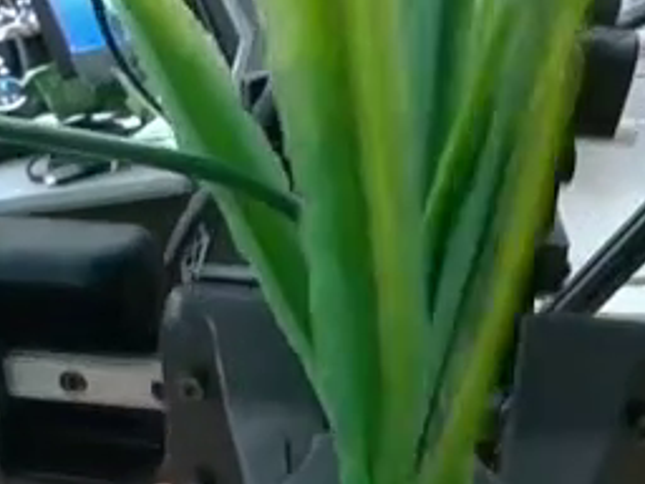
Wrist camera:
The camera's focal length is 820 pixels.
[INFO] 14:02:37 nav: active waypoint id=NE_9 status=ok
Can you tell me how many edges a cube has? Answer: Twelve edges
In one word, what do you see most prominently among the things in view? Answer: Leaves
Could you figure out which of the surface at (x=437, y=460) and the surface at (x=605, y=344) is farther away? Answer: The surface at (x=605, y=344).
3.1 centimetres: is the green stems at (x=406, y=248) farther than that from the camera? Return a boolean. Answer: True
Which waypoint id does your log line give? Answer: NE_9
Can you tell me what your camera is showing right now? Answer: Long green leaves or stems stand upright close to the camera, with dark equipment and a pale, cluttered surface behind them.
